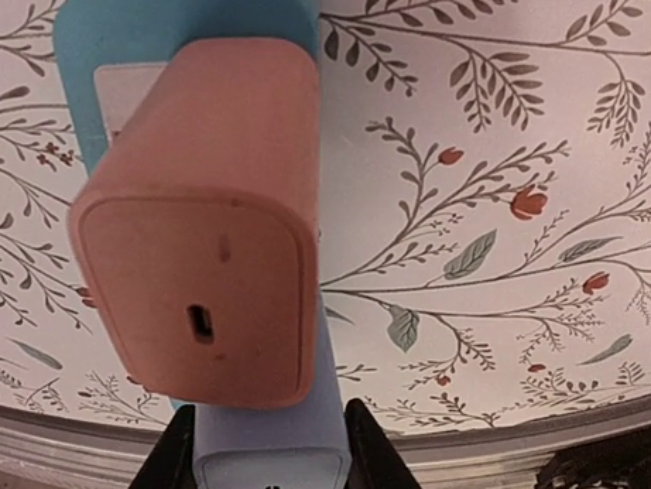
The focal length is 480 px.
How long is the pink charger @ (192, 226) in reality (cm)? Digits only.
5.4
Find the depth of the pink charger @ (192, 226). (Unit: cm) Digits only.
4.6
